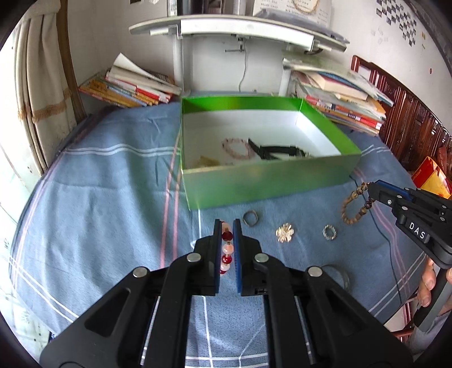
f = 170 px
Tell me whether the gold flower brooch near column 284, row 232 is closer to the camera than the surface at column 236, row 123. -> yes
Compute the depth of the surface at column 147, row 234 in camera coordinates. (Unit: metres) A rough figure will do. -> 0.20 metres
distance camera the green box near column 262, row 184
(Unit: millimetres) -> 215 millimetres
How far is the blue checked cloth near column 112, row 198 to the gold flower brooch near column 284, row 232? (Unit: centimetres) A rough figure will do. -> 26 centimetres
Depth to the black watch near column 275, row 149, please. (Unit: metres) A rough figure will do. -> 0.30 metres
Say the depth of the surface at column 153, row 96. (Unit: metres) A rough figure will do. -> 0.42 metres
